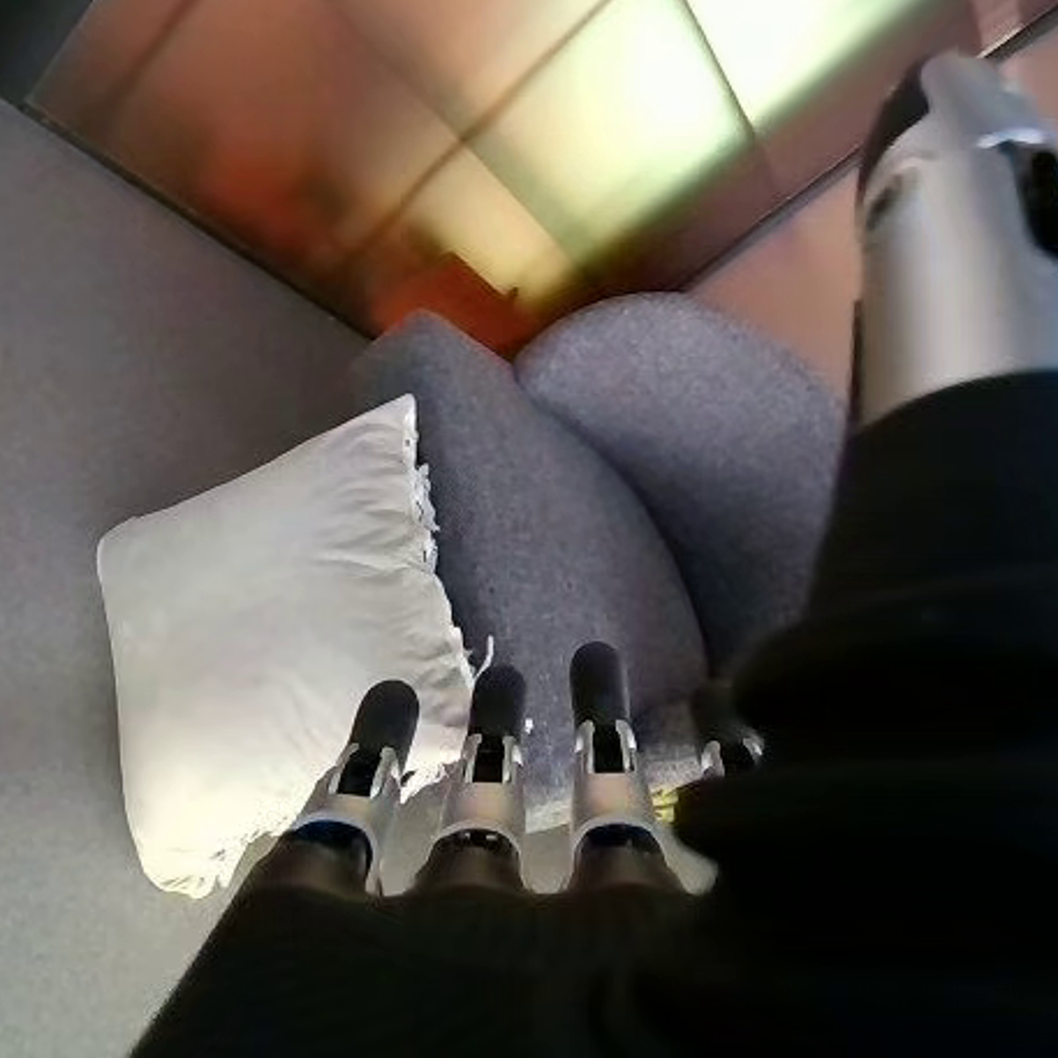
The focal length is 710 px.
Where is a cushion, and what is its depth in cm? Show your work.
Position in the image: (281, 593)
Endpoints: (117, 686), (449, 615)
Size in the image = √((449 - 117)² + (686 - 615)²) = 340 px
Actual size ≈ 34.3 cm
Distance = focal length · actual size / size in the image = 710 · 34.3 / 340 = 71.6 cm
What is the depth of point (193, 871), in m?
0.699
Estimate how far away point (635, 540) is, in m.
1.117
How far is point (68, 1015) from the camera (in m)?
0.613
